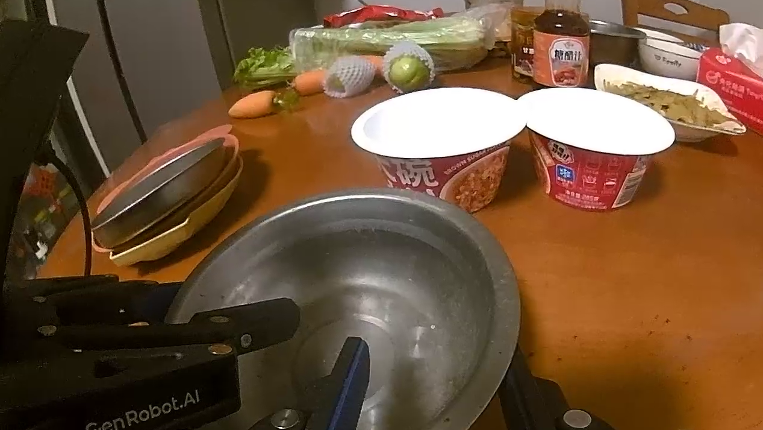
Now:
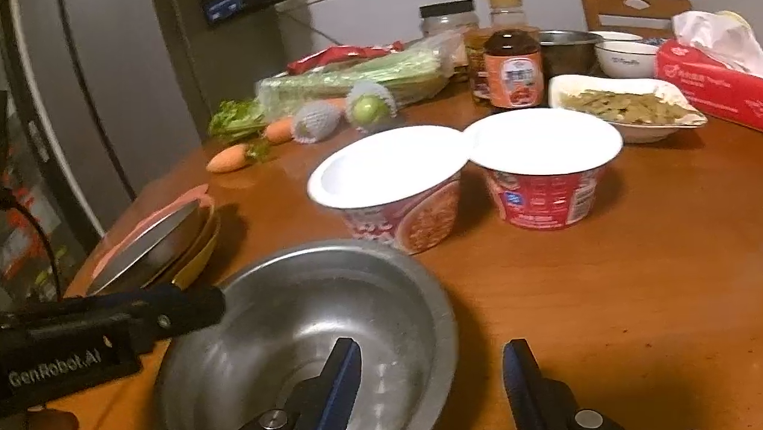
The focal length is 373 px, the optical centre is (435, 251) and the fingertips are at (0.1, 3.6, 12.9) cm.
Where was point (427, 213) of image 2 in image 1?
[478, 175]
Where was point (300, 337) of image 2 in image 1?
[329, 291]
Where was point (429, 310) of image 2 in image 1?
[486, 269]
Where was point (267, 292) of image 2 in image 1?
[297, 239]
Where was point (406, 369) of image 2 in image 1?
[448, 335]
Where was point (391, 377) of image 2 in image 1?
[428, 341]
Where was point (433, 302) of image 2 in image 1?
[492, 260]
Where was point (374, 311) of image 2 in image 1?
[415, 269]
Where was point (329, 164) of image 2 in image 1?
[372, 113]
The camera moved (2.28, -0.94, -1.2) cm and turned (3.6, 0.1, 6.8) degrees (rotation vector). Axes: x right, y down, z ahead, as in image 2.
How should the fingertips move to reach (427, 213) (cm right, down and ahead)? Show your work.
Match in image 1: (478, 175)
Lens distortion: small
With the camera's turn undone = (478, 175) rotated by (-3.6, -0.1, -6.8) degrees = (469, 195)
Shift in x = 469 − 427 = 42 px
Pixels from centre = 469 − 435 = 34 px
Depth = (focal length × move right − pixels from centre × move ahead) ÷ shift = (373 × 2.28 − 34 × (-1.2)) ÷ 42 = (850.44 − (-40.8)) ÷ 42 = 891.24 ÷ 42 = 21.2 cm
Right of the camera = (x − centre x) × depth ÷ focal length = (427 − 435) × 21.2 ÷ 373 = -0.5 cm
Down from the camera = (y − centre y) × depth ÷ focal length = (213 − 251) × 21.2 ÷ 373 = -2.2 cm
From the fingertips = (right, down, depth) − fingertips = (-0.5, -2.2, 21.2) − (0.1, 3.6, 12.9) = (-0.6, -5.8, 8.3) cm
Between the fingers? no
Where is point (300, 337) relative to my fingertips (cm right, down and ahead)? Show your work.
Match in image 1: (329, 291)
Lens distortion: too large to triangulate
Depth ≈ 18.8 cm
Right of the camera ≈ -7.3 cm
Down from the camera ≈ 4.7 cm
From the fingertips = (right, down, depth) − fingertips = (-7.3, 4.7, 18.8) − (0.1, 3.6, 12.9) = (-7.4, 1.1, 5.9) cm
Between the fingers? no
